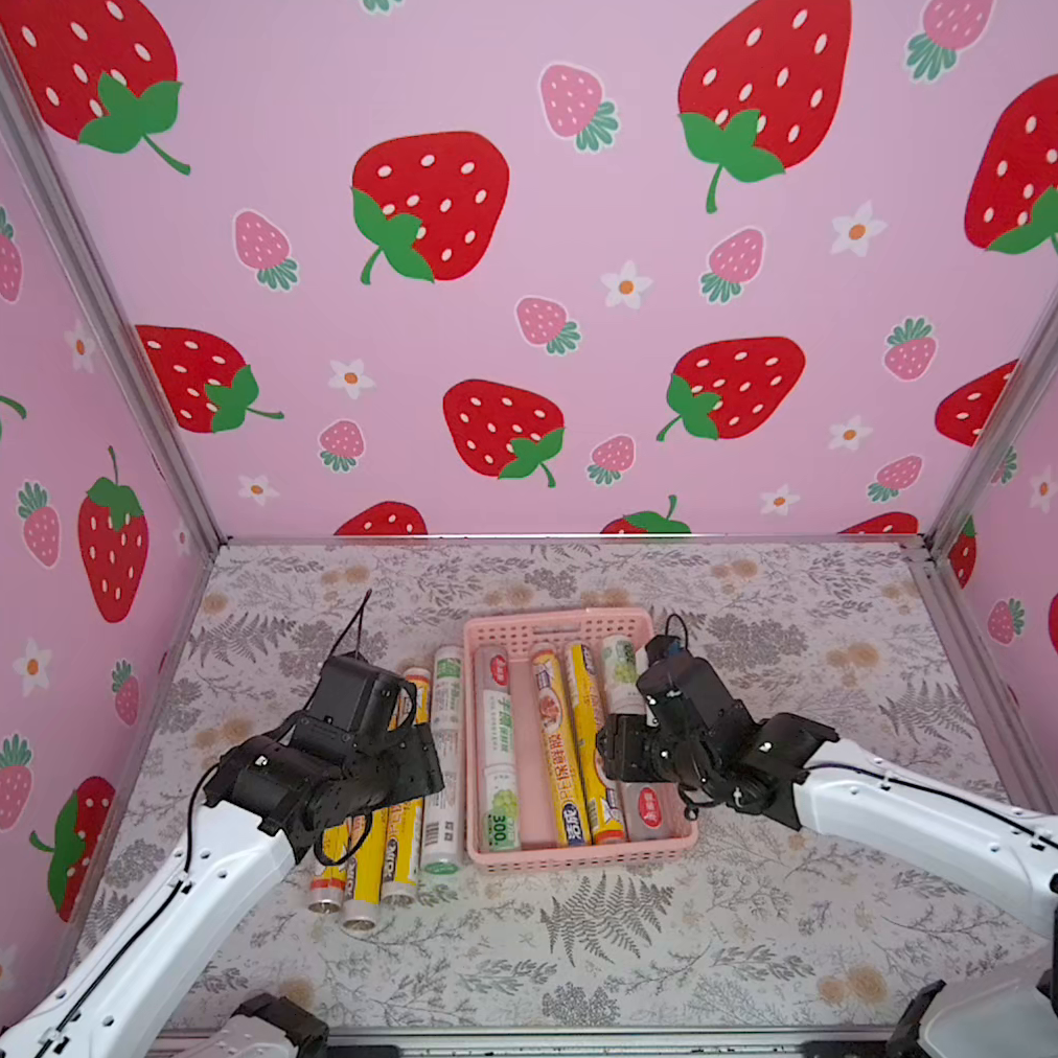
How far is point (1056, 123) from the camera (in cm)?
80.4
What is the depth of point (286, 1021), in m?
0.666
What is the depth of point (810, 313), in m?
0.994
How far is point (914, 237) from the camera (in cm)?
91.4
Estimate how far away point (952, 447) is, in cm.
114.1
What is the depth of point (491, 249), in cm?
92.3
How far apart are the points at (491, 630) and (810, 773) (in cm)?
54.2
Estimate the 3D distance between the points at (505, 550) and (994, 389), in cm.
74.1
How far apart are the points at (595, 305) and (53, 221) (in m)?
0.625
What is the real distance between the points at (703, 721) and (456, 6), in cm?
72.5
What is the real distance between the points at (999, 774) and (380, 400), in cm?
97.1
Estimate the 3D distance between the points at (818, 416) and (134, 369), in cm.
94.2
